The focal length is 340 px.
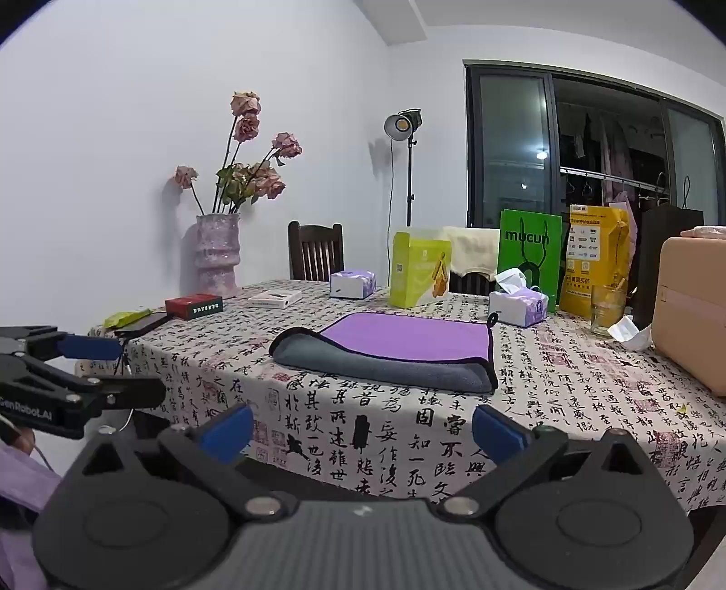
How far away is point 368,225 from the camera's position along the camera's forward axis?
206.8cm

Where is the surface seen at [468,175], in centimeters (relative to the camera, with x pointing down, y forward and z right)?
(-105.9, 212.6, 71.9)

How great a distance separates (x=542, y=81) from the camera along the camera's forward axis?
1765 millimetres

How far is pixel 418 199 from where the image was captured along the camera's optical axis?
2.23 meters

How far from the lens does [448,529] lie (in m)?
0.05

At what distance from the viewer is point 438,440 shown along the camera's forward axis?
333mm

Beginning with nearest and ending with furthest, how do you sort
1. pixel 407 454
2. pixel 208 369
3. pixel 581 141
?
1. pixel 407 454
2. pixel 208 369
3. pixel 581 141

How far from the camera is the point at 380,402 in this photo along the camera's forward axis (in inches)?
13.93

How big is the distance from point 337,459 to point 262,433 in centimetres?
11.2

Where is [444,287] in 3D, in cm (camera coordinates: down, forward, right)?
(-11.0, 93.4, 22.4)

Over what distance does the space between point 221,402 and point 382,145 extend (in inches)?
86.09

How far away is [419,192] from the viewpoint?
2.21 metres

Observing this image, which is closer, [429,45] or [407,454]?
[407,454]

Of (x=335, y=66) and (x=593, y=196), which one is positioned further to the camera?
(x=593, y=196)

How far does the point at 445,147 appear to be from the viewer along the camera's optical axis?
2104 mm

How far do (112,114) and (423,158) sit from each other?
2045 mm

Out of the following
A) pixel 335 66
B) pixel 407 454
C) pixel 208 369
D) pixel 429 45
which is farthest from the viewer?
pixel 429 45

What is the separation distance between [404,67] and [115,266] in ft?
8.06

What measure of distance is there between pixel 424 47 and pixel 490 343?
2592 mm

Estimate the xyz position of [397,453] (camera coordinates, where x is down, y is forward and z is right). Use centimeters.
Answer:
(13.8, 34.8, 3.5)

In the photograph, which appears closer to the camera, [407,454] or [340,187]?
[407,454]

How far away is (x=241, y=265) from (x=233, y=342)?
0.65 metres

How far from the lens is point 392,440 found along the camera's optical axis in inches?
13.67
